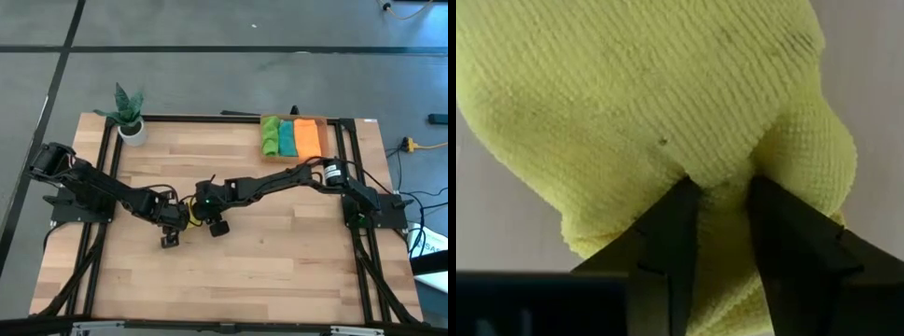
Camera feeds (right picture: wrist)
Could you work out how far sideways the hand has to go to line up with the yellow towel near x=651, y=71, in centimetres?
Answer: It comes to 1.8 cm left.
